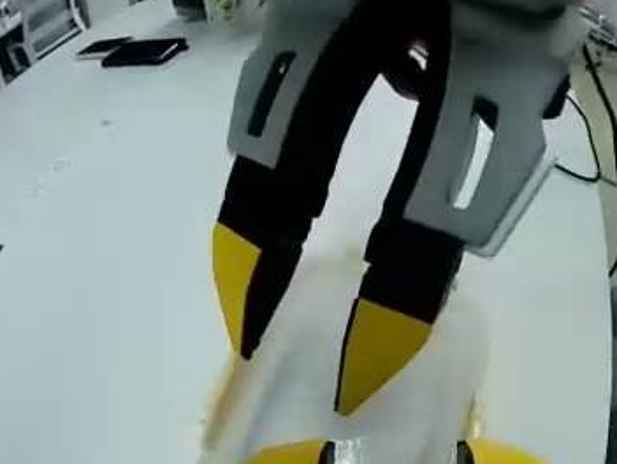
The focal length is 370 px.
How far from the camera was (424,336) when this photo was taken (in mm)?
91

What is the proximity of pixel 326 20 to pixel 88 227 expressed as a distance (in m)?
0.308

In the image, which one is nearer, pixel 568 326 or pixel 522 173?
pixel 522 173

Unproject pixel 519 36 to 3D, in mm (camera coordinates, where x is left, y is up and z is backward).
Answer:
(-46, 48, -68)

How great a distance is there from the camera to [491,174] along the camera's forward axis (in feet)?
0.258

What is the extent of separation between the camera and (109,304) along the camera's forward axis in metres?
0.259

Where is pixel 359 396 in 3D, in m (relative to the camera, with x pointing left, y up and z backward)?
(-0.014, -0.050, -0.105)

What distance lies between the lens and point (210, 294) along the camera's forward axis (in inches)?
10.33

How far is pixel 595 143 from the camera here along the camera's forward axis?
1.700 metres

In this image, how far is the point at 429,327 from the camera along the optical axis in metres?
0.089

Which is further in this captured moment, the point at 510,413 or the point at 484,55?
the point at 510,413

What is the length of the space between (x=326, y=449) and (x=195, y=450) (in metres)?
0.137

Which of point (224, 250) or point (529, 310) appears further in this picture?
point (529, 310)

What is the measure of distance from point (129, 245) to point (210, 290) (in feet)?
0.312

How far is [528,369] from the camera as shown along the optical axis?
212 millimetres

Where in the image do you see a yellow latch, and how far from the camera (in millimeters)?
(217, 401), 212 millimeters

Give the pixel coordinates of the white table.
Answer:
[53, 239]

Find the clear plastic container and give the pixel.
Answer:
(375, 422)

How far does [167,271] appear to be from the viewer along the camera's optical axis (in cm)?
27.6

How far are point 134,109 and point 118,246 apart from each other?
0.236 m
